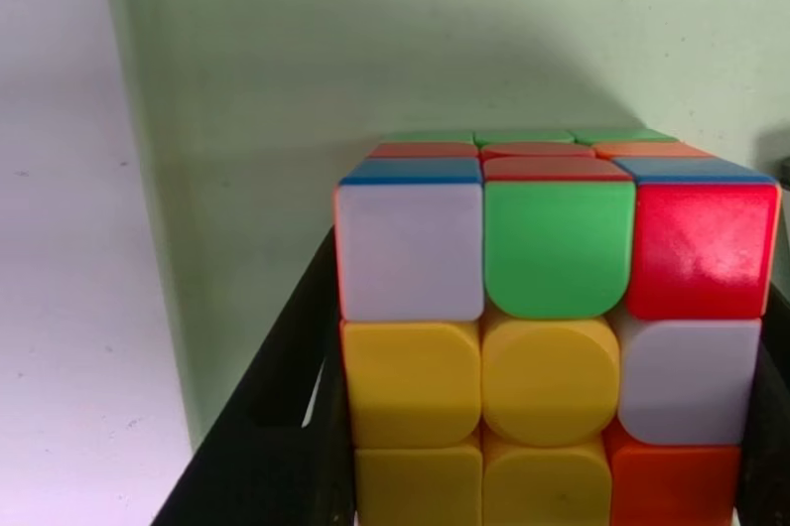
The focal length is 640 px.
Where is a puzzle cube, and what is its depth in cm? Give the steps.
Position in the image: (559, 201)
Endpoints: (484, 238), (630, 238)
Apparent size = 630 - 484 = 146 px
True size ≈ 1.9 cm
Depth = focal length · true size / apparent size = 640 · 1.9 / 146 = 8.3 cm
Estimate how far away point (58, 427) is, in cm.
15.1
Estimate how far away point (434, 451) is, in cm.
9.4
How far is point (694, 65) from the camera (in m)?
0.13
